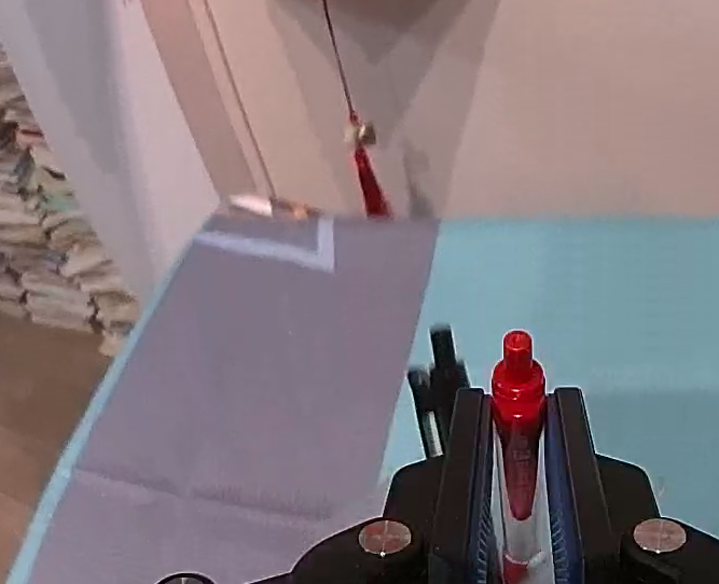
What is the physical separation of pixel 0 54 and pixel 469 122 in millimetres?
632

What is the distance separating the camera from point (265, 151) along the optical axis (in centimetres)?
69.0

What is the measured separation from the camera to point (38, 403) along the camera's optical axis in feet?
3.724

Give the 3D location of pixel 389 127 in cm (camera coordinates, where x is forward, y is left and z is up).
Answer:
(61.1, -2.6, 15.3)

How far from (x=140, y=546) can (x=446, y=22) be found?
442 millimetres

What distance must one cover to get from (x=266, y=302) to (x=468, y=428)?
0.282m

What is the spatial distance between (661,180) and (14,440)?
1.132 metres

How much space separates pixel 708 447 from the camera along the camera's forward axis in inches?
9.69

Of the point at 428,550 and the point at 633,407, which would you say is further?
the point at 633,407

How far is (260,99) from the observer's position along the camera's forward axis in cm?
63.9

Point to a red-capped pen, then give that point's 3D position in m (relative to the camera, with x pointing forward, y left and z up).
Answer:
(519, 438), at (0.112, -0.027, -0.026)

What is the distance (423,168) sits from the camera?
2.081ft

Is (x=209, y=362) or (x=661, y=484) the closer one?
(x=661, y=484)

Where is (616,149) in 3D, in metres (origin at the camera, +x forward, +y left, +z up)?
(0.542, -0.223, 0.125)

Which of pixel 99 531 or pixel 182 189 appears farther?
pixel 182 189

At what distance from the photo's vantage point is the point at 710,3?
0.414 metres

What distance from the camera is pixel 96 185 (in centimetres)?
73.4

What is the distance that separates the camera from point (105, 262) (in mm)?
1006
